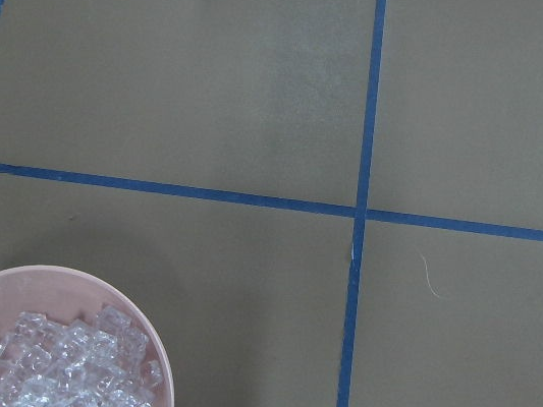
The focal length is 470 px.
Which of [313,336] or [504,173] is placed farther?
[504,173]

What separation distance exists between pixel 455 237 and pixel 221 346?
237 mm

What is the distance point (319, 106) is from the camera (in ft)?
1.540

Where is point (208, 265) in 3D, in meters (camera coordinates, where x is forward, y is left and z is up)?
(0.437, 0.058, -0.057)

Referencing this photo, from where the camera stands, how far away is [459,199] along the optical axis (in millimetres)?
446

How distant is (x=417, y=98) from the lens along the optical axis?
46.9cm

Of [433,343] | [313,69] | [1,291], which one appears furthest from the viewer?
[313,69]

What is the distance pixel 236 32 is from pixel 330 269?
262 mm

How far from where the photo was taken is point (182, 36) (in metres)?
0.489

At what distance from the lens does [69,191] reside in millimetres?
456

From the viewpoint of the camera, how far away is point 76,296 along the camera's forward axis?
392 mm

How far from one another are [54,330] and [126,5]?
0.333m

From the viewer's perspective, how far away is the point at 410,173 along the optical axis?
1.485ft

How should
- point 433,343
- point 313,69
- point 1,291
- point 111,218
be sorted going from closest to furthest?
point 1,291 < point 433,343 < point 111,218 < point 313,69

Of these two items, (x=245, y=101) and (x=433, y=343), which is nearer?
(x=433, y=343)

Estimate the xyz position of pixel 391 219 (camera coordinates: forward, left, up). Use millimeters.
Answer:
(443, -113, -15)

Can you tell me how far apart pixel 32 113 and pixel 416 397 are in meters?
0.452

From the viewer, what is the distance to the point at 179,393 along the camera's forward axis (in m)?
0.413

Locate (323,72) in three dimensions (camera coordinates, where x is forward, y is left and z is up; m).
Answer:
(0.477, -0.053, 0.134)

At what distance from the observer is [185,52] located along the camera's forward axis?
0.485m

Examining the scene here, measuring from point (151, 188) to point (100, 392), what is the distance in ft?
0.599

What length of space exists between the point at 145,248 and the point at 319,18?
29.4 centimetres

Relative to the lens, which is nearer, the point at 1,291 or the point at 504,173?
the point at 1,291
